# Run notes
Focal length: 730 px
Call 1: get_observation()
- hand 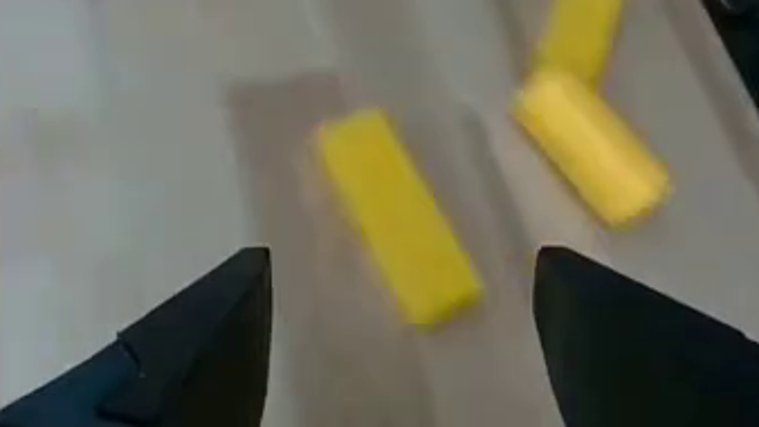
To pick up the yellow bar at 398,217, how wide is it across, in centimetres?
roughly 2.9 cm
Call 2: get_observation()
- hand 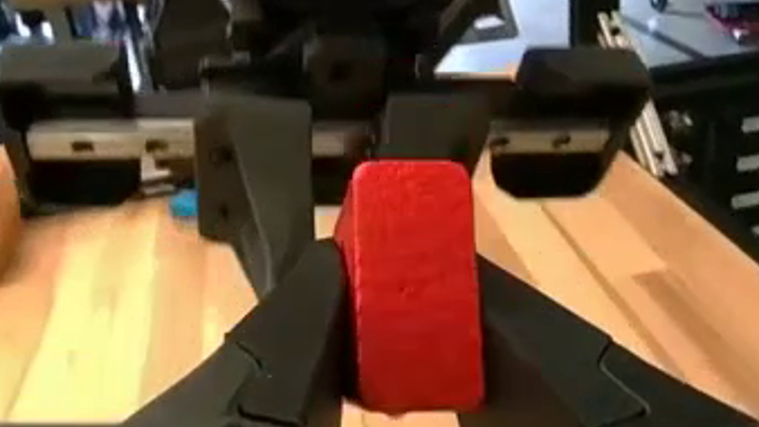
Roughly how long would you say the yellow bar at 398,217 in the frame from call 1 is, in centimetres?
About 7.7 cm, I think.
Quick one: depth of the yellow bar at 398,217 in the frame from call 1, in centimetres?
Depth: 24.7 cm.
